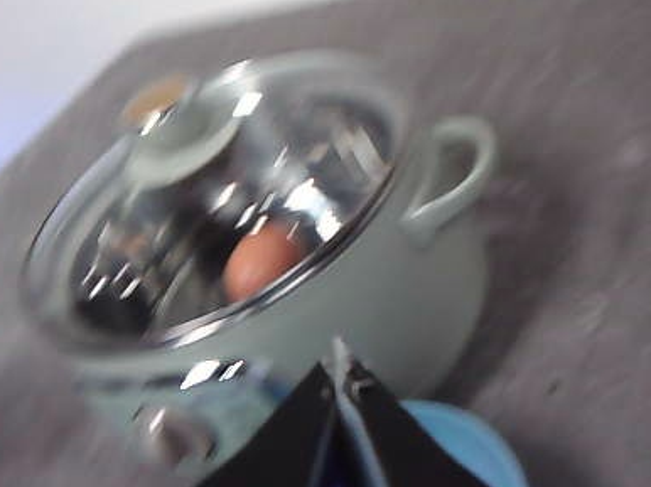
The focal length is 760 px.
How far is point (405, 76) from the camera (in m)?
0.69
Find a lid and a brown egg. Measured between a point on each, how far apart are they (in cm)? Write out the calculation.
Lid: at (171, 204), depth ≈ 48.7 cm
Brown egg: at (269, 251), depth ≈ 44.0 cm
Gap in the image plane ≈ 7.3 cm
Depth gap = 48.7 - 44.0 = 4.7 cm
Total distance = √(gap in the image plane² + depth gap²) = √(7.3² + 4.7²) = 8.7 cm
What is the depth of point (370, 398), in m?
0.11
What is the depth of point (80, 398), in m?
0.56
